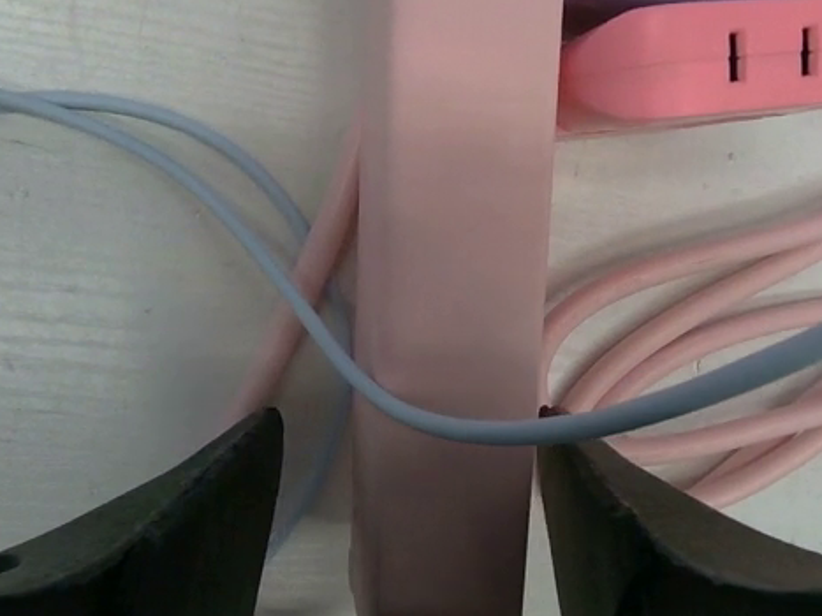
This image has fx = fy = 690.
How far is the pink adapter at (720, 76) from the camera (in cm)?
10.1
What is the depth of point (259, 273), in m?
0.151
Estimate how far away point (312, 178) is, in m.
0.150
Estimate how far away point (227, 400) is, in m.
0.155
